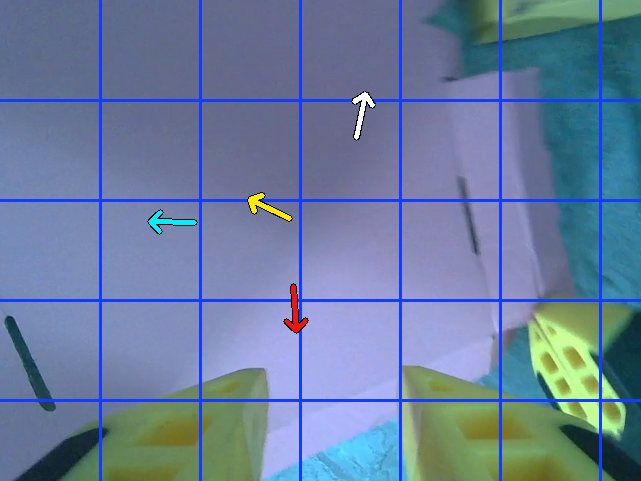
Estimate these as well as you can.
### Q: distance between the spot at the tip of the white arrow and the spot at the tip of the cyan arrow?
Roughly 12.3 cm

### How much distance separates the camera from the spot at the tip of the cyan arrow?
Roughly 17.8 cm

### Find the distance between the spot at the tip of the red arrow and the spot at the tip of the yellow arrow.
Roughly 7.2 cm

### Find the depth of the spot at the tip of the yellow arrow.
Roughly 19.2 cm

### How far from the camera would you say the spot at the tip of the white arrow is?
Roughly 20.4 cm

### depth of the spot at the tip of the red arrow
Roughly 20.7 cm

